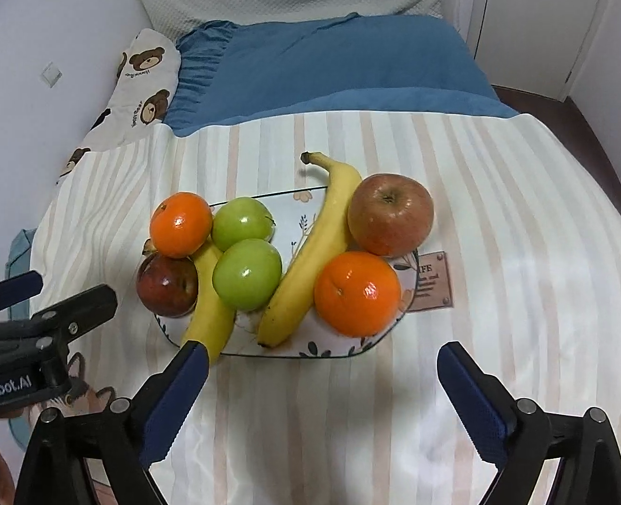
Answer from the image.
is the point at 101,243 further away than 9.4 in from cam yes
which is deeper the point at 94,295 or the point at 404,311 The point at 404,311 is farther.
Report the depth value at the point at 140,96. Looks like 33.9 in.
